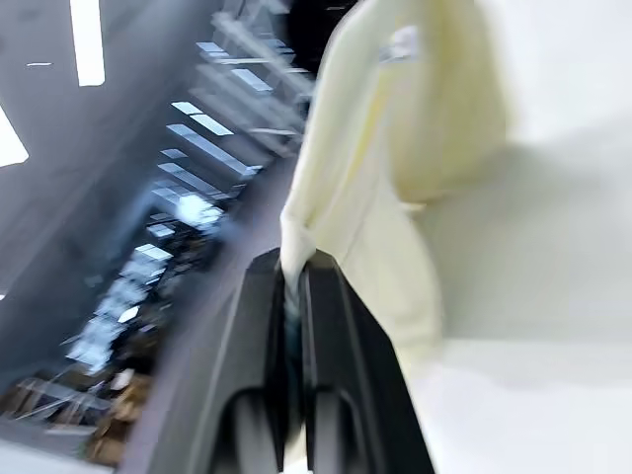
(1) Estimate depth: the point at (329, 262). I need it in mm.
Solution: 75 mm.
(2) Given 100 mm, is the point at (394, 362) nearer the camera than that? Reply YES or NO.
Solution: YES.
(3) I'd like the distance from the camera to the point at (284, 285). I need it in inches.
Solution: 2.9 in.
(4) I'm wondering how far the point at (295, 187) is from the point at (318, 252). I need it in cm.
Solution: 2.0 cm.
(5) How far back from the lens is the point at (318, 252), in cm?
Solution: 7.9 cm.
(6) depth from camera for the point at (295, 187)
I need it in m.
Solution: 0.085 m.
